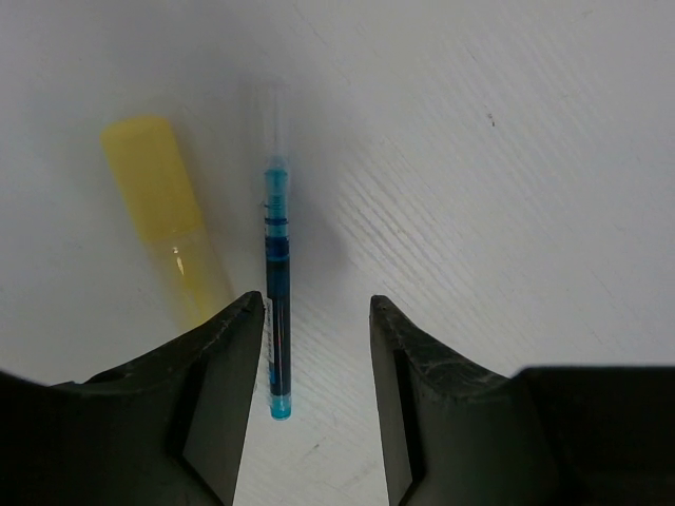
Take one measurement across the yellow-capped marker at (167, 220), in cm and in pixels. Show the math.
Actual size ~ 2.4 cm
Opposite edges: (137, 232), (198, 209)
Size in the image = sqrt((198 - 137)**2 + (232 - 209)**2) = 65 px
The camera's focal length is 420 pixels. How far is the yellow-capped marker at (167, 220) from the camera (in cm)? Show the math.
Distance from the camera = focal length * actual size / size in the image = 420 * 2.4 / 65 = 15.5 cm
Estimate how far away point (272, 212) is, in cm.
15.7
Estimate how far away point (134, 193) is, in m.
0.147
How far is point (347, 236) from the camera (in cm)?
17.1
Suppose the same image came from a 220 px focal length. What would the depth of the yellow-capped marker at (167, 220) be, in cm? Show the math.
Distance from the camera = focal length * actual size / size in the image = 220 * 2.4 / 65 = 8.1 cm
